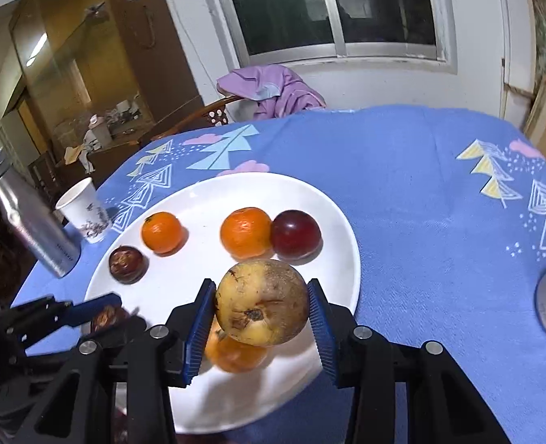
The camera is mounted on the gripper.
- Estimate how far from the lens pixel <403, 398> is.
- 4.5 inches
- Estimate how far from the lens pixel <473, 250> is.
- 6.8 inches
- Estimate how far from the lens pixel <348, 288> is.
- 5.9 inches
- Estimate how far from the lens pixel <162, 124> is.
- 40.7 inches
- Estimate how far from the lens pixel <126, 52> is.
- 29.4 inches
- Estimate how far from the lens pixel <216, 425> is.
- 3.9 inches
- Can you tell how far pixel <310, 77> is from the camera?
- 42.4 inches
